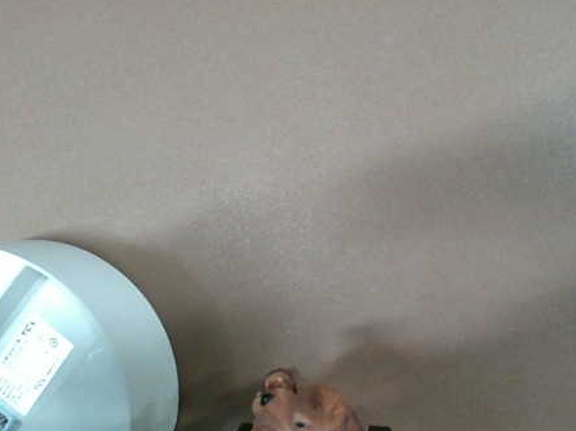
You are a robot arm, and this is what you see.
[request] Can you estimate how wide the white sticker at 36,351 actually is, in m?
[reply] I'd estimate 0.021 m.
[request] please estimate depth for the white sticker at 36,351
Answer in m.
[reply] Depth: 0.179 m.
